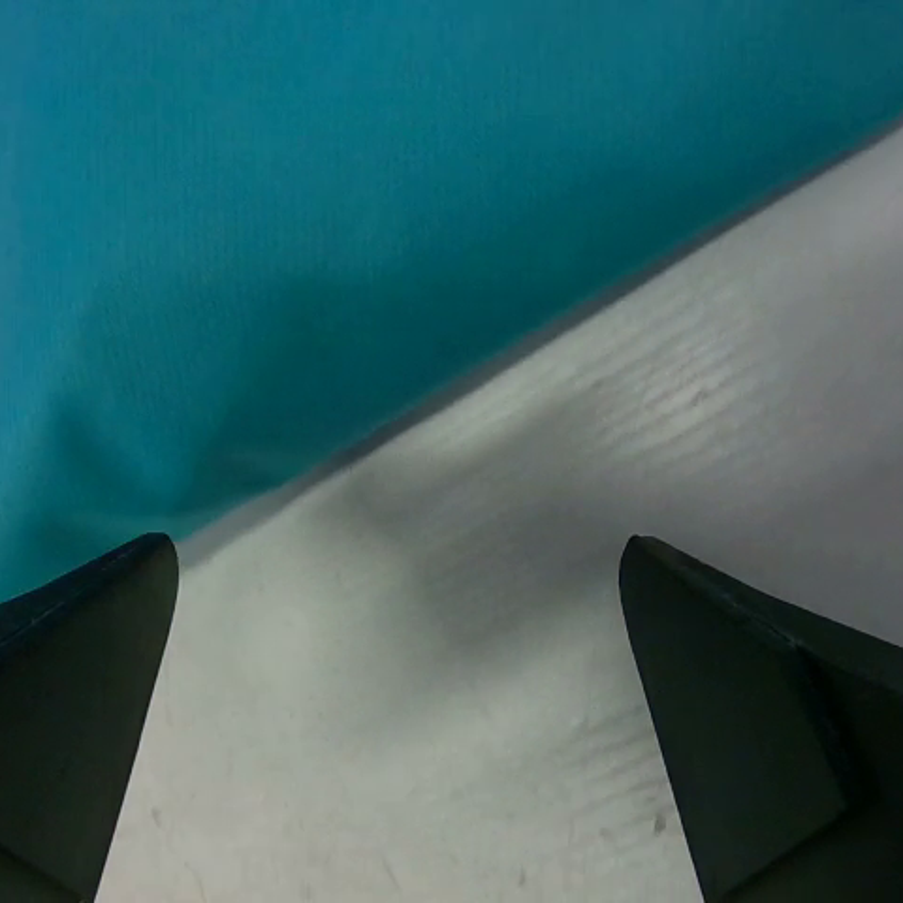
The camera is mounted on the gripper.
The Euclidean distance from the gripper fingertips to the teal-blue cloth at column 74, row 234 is 87 millimetres.
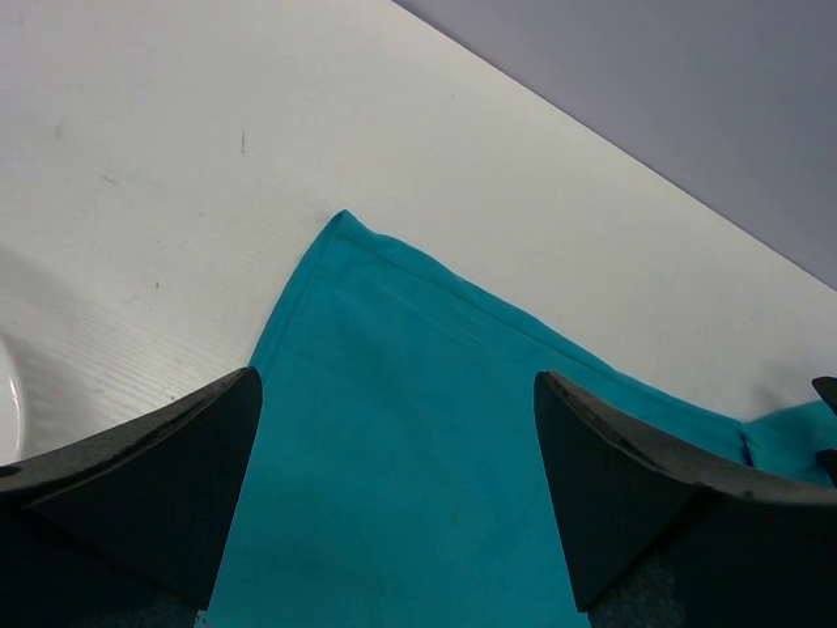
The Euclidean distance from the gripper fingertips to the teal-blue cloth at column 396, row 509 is 202 millimetres.
